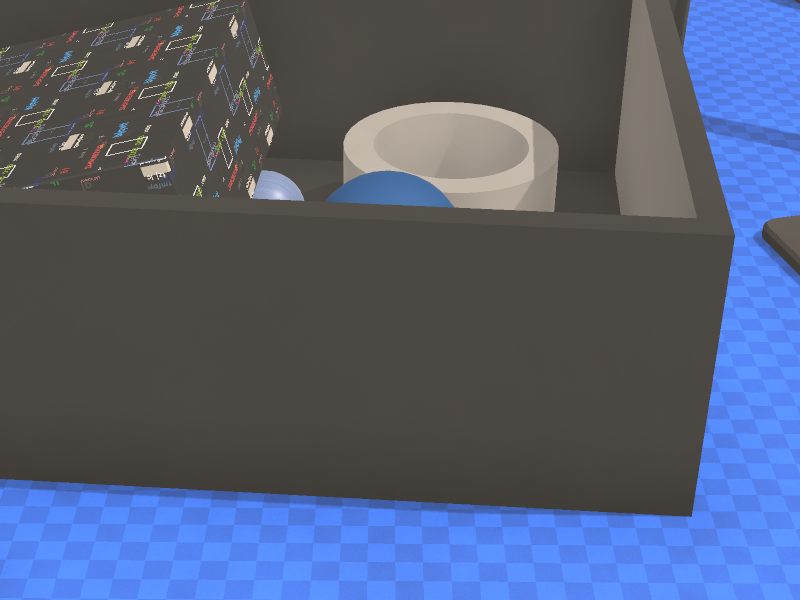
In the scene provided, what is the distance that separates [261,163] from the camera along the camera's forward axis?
27.07 inches

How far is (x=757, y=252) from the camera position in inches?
28.17

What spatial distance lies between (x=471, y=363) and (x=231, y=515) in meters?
0.109

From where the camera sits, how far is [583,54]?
0.751 m

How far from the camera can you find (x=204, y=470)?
21.35 inches

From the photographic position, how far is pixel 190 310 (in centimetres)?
50.6

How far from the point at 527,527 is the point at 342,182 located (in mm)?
290

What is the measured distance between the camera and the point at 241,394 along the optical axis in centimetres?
52.3

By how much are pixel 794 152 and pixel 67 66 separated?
407 millimetres

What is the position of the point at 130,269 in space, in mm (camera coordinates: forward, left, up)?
(499, 94, 11)

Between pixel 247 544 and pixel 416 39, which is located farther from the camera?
pixel 416 39

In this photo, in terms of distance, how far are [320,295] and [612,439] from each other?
0.393 ft

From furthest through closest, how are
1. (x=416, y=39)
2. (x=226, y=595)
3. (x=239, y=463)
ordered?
(x=416, y=39) → (x=239, y=463) → (x=226, y=595)

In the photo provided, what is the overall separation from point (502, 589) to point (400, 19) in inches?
13.80

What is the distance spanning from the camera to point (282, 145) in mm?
789

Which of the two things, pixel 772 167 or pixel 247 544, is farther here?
pixel 772 167

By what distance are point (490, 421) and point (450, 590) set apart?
6.3 cm

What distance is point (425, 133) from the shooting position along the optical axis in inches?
28.93

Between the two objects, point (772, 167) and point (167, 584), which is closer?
point (167, 584)

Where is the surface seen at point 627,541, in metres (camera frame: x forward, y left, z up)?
(0.526, -0.083, -0.089)

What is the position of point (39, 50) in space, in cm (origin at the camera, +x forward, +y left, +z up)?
(72.1, 18.1, 12.6)

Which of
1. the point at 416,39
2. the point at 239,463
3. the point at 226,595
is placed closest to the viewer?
the point at 226,595

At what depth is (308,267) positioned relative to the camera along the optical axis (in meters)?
0.494
